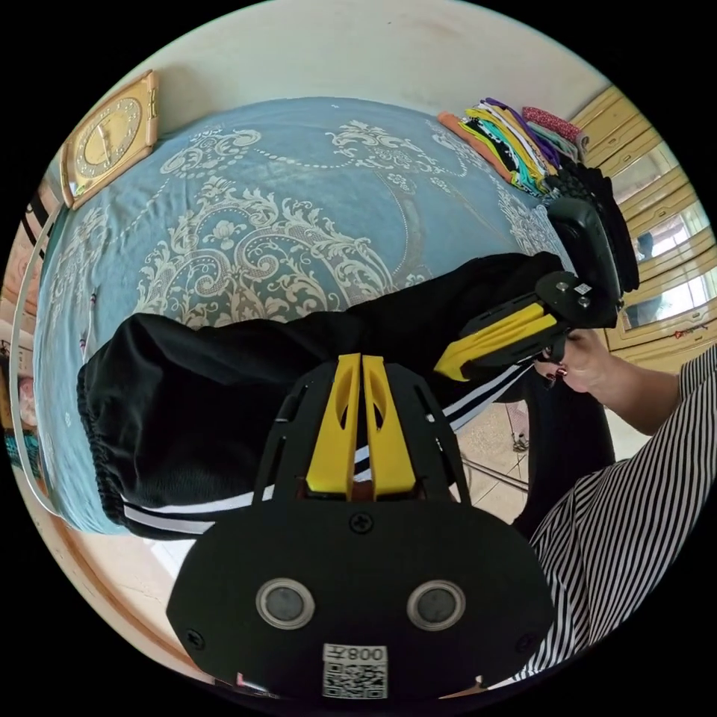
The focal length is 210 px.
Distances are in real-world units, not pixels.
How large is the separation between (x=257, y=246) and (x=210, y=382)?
0.689 ft

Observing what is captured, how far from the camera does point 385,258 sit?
1.030 feet

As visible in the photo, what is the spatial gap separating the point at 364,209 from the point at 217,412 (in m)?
0.391

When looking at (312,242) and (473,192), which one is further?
(473,192)

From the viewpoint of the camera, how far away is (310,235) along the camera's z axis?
0.951 feet

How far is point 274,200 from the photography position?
0.283 meters

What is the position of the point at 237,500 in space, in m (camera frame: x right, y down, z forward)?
(-0.123, 0.133, 0.159)

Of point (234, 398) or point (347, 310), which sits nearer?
point (234, 398)

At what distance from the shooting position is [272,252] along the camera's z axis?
271 mm

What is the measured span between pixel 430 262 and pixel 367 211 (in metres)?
0.149

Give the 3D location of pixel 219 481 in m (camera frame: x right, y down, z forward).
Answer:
(-0.139, 0.114, 0.158)

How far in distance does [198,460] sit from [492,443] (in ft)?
4.417

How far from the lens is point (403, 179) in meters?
0.367

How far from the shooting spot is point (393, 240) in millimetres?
325

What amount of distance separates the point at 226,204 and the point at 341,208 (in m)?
0.212

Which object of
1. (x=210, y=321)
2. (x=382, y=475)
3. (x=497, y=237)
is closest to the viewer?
(x=382, y=475)

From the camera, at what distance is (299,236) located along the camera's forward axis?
0.286 metres

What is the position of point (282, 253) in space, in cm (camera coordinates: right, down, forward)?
(-11.8, -16.5, 27.5)

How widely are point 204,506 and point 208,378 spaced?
139mm

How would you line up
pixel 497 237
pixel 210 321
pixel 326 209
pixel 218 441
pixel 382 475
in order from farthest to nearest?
pixel 497 237
pixel 326 209
pixel 210 321
pixel 218 441
pixel 382 475

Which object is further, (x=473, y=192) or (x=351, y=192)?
(x=473, y=192)

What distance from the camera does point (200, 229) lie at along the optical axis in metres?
0.245

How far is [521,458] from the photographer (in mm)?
1111
